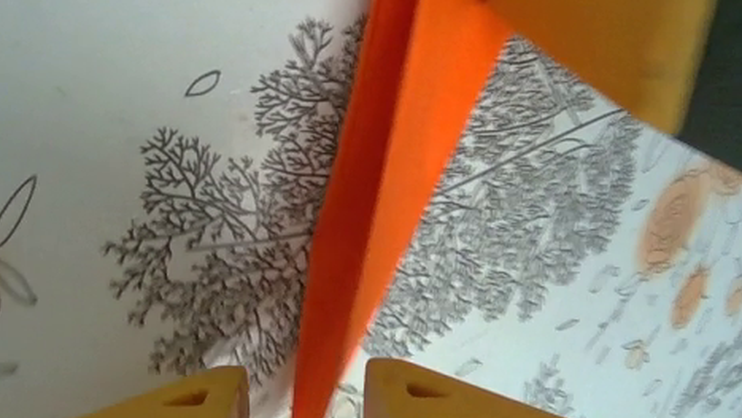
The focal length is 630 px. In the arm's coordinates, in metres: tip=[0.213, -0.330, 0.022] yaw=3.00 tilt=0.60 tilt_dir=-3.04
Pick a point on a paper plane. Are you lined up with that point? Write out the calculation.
Paper plane: pixel (388, 209)
Where the gripper would land if lowered straight down: (258, 345)
Error right in the picture ~ 0.024 m
Error up in the picture ~ 0.021 m
Picture right, in the arm's axes = (cos(yaw), sin(yaw)) = (cos(3.00), sin(3.00)) = (-0.990, 0.141)
Picture up, in the arm's axes = (-sin(yaw), cos(yaw)) = (-0.141, -0.990)
Move = error right * picture right + error up * picture up = 0.024 * (-0.990, 0.141) + 0.021 * (-0.141, -0.990) = (-0.027, -0.017) m
Goal = tip + move = (0.213, -0.330) + (-0.027, -0.017) = (0.186, -0.347) m
Length of the move = sqrt((-0.027)**2 + (-0.017)**2) = 0.032 m
Lined up (within 0.02 m)? 0.032 >= 0.02, so no
